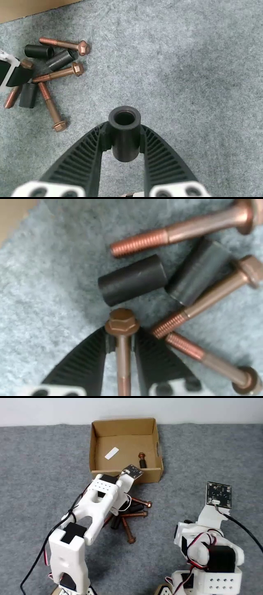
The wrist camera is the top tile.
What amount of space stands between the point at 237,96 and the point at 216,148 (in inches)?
2.87

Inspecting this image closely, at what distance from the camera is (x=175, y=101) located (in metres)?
0.248

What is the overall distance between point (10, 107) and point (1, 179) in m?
0.105

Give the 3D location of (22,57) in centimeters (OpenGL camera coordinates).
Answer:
(-16.7, 6.0, -27.3)

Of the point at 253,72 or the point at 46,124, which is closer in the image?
the point at 253,72

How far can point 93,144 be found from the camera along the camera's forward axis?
0.107 m

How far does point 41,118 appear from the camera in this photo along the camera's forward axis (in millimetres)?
264

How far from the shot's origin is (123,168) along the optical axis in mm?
248

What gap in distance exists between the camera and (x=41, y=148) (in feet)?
0.855

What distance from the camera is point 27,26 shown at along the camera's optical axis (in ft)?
0.905

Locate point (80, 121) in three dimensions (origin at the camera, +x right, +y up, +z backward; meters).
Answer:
(-0.077, -0.032, -0.258)

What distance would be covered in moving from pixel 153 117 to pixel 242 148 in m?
0.119

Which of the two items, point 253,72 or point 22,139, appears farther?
point 22,139

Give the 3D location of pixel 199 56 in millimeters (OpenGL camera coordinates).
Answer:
(86, 57, -249)

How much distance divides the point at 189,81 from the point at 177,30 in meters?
0.073

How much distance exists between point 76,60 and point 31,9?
0.313ft

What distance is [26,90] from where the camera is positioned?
25.2 cm

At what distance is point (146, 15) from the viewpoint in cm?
26.0

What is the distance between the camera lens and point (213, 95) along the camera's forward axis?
24.4 cm

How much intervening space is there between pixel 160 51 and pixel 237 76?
0.105 meters

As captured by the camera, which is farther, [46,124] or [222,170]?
[46,124]
